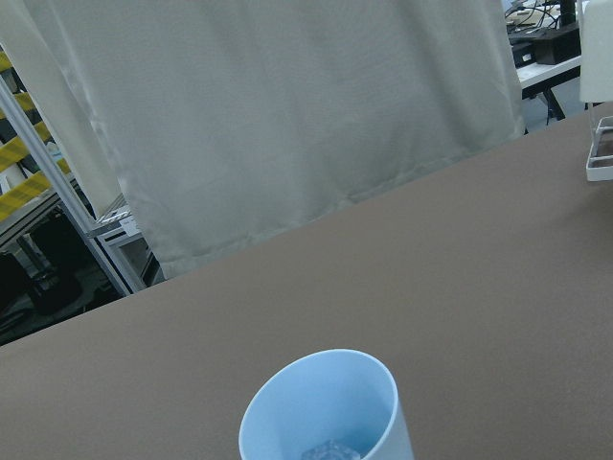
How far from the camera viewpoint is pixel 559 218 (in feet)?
1.324

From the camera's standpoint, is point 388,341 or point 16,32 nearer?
point 388,341

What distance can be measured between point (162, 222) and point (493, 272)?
0.973 meters

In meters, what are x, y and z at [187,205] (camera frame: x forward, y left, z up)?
(1.169, 0.314, 0.071)

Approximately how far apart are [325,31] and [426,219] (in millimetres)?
740

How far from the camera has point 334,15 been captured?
1052 millimetres

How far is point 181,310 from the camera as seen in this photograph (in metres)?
0.528

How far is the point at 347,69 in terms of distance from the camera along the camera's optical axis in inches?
43.18

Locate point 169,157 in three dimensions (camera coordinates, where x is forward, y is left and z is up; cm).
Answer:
(112.5, 34.8, 18.9)

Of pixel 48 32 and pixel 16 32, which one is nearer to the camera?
pixel 48 32

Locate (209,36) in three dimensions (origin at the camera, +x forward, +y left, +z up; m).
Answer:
(1.042, 0.228, 0.458)

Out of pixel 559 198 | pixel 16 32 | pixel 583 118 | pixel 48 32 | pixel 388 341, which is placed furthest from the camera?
pixel 16 32

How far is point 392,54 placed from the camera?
108.8cm

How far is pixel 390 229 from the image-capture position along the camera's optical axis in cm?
50.7

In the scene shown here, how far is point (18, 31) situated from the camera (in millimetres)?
1144

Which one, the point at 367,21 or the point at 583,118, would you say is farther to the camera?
the point at 367,21

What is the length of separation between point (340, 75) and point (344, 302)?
82.0cm

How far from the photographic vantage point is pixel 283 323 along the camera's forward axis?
0.427 m

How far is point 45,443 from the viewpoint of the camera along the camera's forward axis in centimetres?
40.4

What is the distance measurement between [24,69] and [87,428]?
112.8 cm

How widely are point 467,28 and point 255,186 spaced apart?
644 millimetres

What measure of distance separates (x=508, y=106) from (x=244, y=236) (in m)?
0.760

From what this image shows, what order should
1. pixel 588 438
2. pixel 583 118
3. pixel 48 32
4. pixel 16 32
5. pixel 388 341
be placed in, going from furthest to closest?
pixel 16 32 → pixel 48 32 → pixel 583 118 → pixel 388 341 → pixel 588 438
